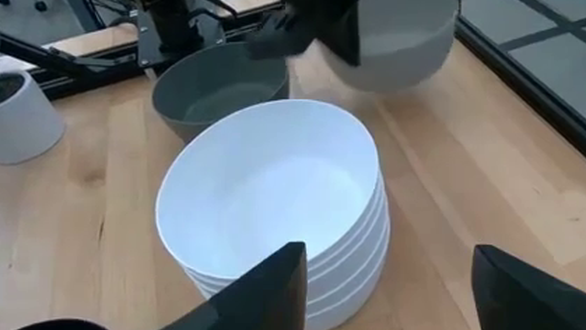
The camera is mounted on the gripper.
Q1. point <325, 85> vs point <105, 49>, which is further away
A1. Point <105, 49>.

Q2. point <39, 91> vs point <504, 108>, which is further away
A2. Point <39, 91>.

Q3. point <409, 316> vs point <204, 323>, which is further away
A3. Point <409, 316>.

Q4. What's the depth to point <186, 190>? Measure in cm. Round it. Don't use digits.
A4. Thirty-five centimetres.

